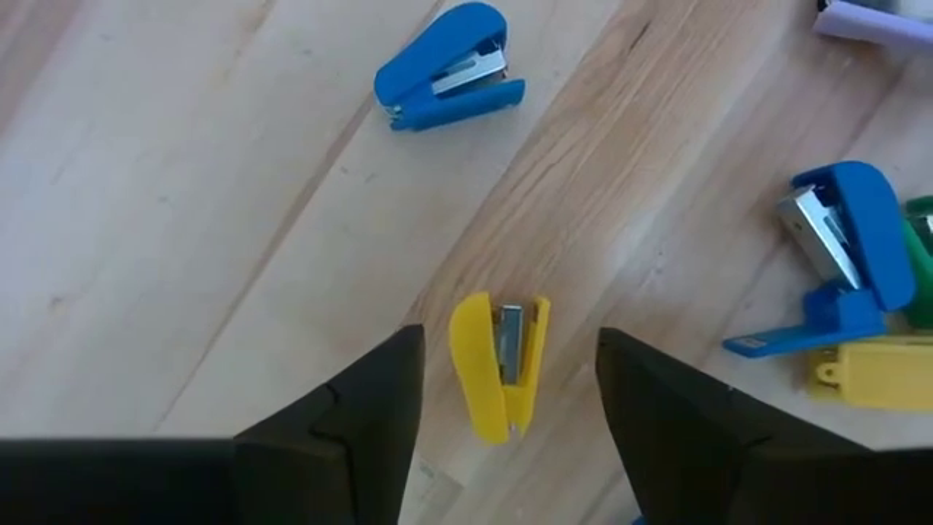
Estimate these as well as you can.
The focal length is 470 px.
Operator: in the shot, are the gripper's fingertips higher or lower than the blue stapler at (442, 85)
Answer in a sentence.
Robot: The gripper's fingertips are lower in the shot.
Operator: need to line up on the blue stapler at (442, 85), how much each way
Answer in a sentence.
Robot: In the wrist camera view, aligning the jaws with the blue stapler at (442, 85) takes a move of 0.02 m left and 0.06 m up.
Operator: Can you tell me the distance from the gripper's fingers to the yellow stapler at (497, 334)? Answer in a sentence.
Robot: The straight-line distance between the gripper tips and the yellow stapler at (497, 334) is 0.02 m.
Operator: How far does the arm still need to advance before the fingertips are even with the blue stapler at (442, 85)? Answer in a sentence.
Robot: The approach-axis offset between the TCP and the blue stapler at (442, 85) is 0.04 m.
